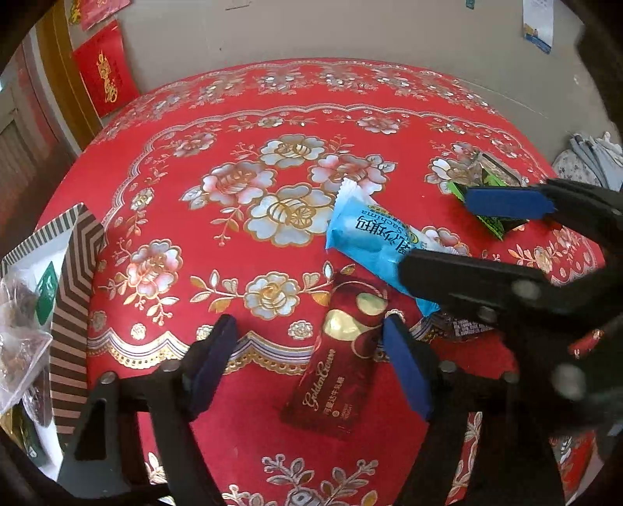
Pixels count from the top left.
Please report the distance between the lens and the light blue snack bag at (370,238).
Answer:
0.119 m.
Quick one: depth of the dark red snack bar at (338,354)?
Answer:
0.107 m.
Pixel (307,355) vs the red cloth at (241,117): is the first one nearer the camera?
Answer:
Yes.
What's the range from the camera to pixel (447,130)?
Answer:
0.232 m.
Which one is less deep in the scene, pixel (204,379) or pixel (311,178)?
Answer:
Pixel (204,379).
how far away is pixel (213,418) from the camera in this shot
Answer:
0.095 m.
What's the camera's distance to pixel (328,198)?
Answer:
0.167 m.
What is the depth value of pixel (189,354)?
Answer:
0.078 m.
